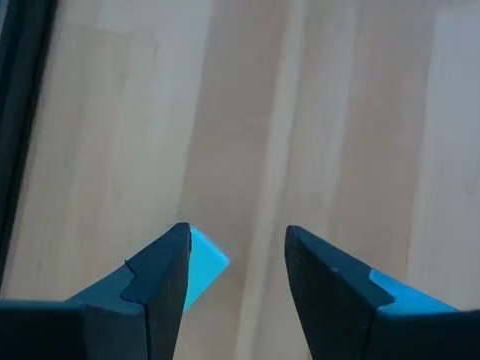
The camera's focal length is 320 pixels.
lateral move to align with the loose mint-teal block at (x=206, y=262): 1.2 cm to the left
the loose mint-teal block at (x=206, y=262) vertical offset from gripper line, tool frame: 5.3 cm down
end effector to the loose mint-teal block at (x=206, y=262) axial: 6.7 cm
